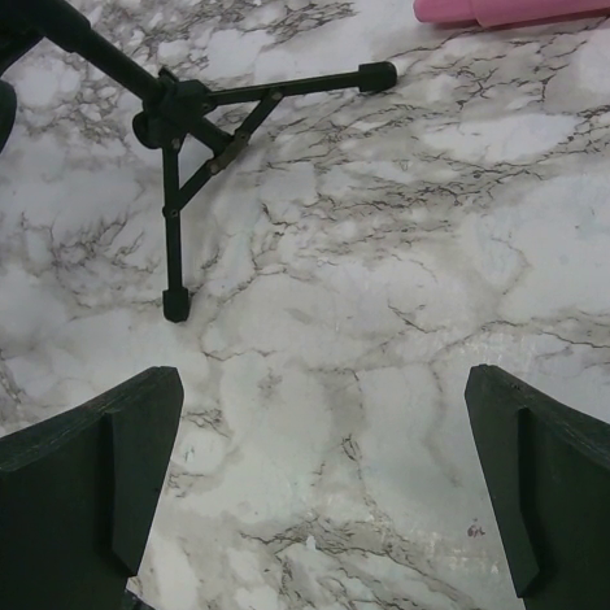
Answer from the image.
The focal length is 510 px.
If the gripper is at the image centre, which way, left or right, must it move in the image to reach the marble? right
With respect to the marble, does a leftward slide of the gripper in the camera image move it away from it or toward it? away from it
